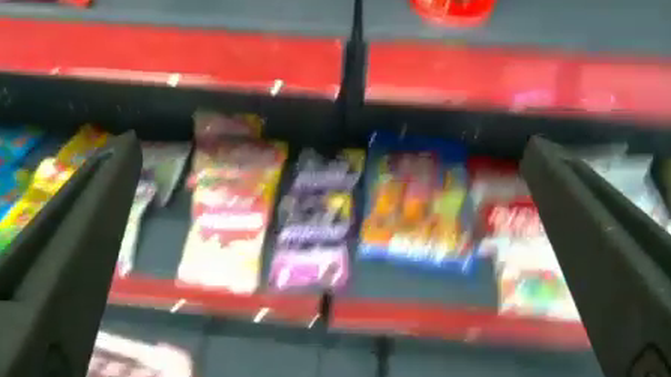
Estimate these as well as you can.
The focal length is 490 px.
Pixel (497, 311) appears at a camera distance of 26.7 inches.
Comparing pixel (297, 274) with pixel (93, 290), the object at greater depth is pixel (297, 274).
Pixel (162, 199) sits 29.2 inches from the camera.
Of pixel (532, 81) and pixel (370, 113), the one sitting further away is pixel (370, 113).
